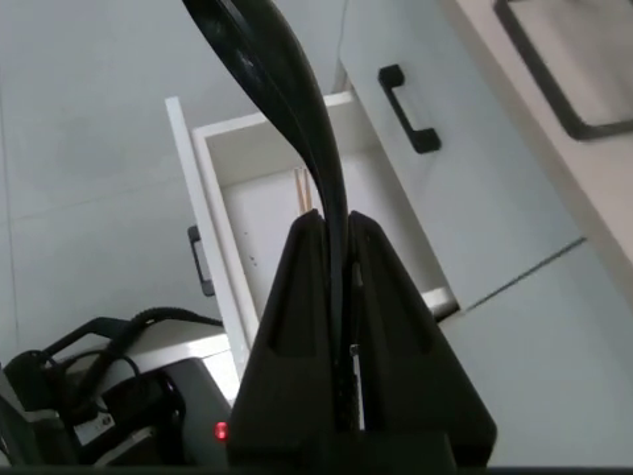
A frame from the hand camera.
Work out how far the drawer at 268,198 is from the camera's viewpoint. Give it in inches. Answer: 27.0
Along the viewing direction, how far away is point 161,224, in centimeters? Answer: 102.5
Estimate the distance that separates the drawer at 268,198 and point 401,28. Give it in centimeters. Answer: 35.2
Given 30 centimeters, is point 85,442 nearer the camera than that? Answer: no
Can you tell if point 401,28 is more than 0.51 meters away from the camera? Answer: no
